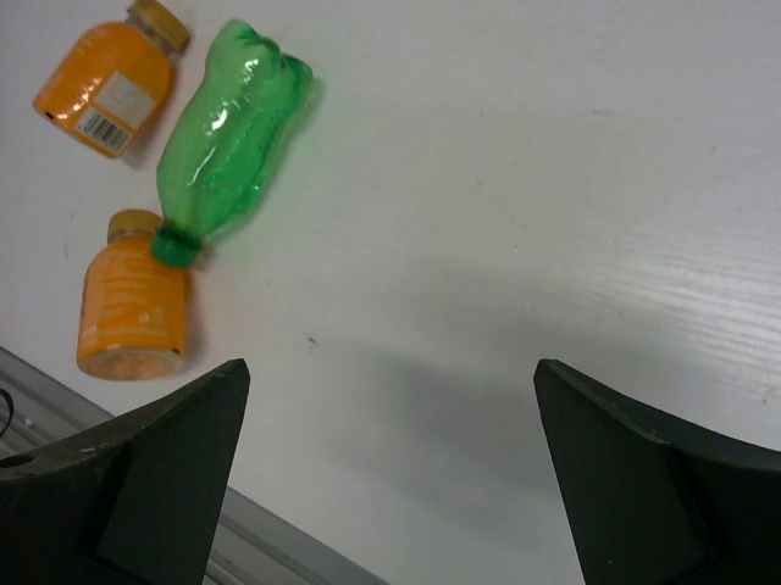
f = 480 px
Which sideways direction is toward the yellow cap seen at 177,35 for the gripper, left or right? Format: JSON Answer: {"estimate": "left"}
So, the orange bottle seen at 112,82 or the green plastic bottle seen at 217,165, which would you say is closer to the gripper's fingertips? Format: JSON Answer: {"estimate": "green plastic bottle"}
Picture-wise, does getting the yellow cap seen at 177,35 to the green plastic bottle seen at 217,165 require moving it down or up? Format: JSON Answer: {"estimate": "down"}
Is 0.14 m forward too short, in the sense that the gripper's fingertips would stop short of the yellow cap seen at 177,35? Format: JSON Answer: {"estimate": true}
